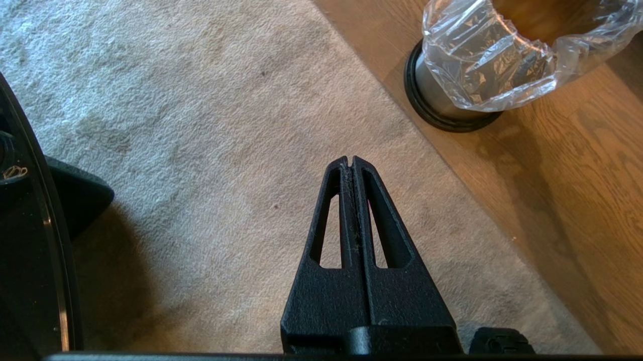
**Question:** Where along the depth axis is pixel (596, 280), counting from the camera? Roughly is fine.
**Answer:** 673 millimetres

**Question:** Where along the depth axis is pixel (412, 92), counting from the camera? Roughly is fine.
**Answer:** 692 millimetres

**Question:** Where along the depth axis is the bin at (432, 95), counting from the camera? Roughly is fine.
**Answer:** 649 millimetres

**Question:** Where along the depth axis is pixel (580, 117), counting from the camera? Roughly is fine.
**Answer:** 709 millimetres

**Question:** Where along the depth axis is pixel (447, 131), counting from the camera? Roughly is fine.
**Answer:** 700 millimetres

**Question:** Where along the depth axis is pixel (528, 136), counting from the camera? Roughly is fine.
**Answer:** 702 millimetres

